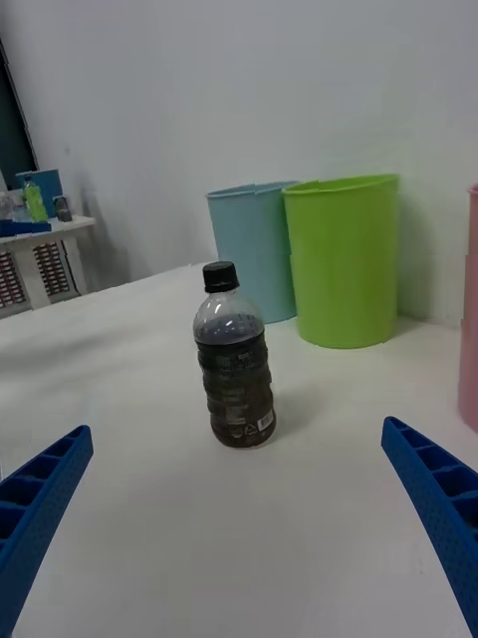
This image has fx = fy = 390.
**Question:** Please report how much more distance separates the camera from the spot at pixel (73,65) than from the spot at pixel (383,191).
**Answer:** Looks like 106.2 centimetres.

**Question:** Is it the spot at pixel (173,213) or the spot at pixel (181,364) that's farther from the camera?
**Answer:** Farther: the spot at pixel (173,213)

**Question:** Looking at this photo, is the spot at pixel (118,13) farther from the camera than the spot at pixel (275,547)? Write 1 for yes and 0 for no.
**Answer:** 1

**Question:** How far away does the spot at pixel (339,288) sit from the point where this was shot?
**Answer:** The camera is 53.2 centimetres from the spot at pixel (339,288).

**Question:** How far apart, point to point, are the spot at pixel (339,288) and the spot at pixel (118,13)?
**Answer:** Close to 112.0 centimetres.

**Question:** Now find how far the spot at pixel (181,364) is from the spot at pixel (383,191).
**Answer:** Close to 36.1 centimetres.

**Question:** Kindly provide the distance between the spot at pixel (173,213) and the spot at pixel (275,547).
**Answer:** About 110.0 centimetres.

